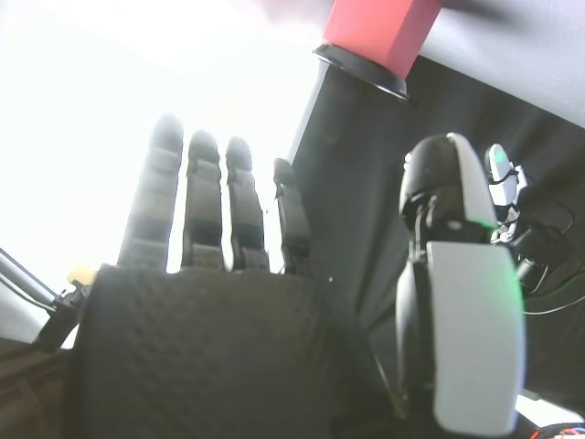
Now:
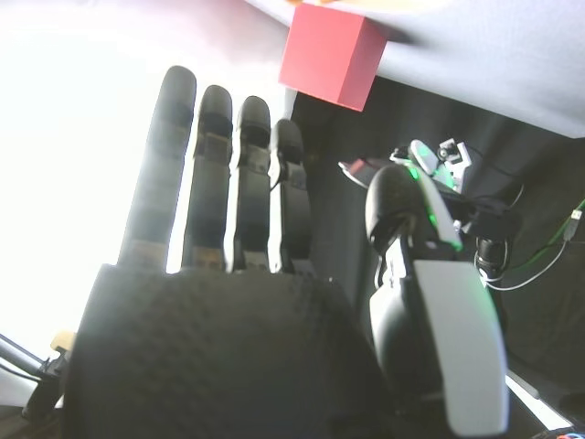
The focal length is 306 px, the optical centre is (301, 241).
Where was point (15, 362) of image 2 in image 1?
[27, 289]
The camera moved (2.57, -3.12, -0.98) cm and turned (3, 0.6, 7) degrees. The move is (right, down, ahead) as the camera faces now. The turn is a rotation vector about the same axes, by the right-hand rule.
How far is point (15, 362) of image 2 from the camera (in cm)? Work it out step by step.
Match in image 1: (27, 289)
Lens distortion: too large to triangulate
Depth ≈ 35.3 cm
